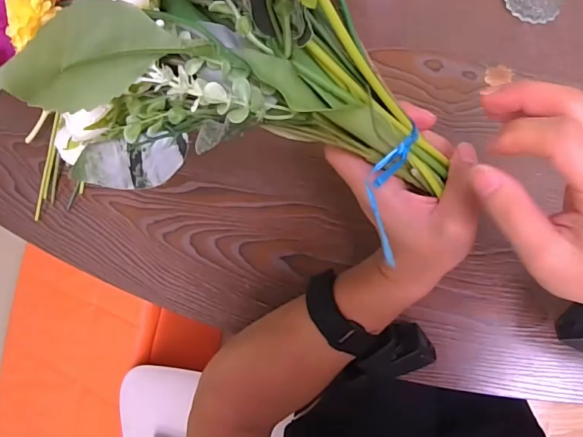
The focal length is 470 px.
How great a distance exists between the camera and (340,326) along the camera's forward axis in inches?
12.60

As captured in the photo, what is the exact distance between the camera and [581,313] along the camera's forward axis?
25.4 centimetres

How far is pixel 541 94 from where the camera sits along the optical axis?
0.593ft

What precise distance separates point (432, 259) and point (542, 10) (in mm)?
318

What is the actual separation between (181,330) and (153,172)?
660 mm

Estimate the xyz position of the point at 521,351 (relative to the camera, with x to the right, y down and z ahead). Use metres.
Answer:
(0.181, 0.117, 0.343)

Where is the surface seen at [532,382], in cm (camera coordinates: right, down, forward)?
(18.7, 14.5, 33.5)

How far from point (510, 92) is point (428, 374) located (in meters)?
0.249

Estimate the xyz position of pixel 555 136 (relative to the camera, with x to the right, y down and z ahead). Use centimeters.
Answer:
(10.5, -3.2, 16.3)

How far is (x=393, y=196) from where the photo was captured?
0.267 m

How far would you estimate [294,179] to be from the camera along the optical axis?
1.414ft

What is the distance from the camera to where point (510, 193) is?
0.640 feet

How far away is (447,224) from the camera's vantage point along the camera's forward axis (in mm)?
256

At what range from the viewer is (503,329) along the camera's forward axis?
352 mm

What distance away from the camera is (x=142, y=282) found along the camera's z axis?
1.474 ft
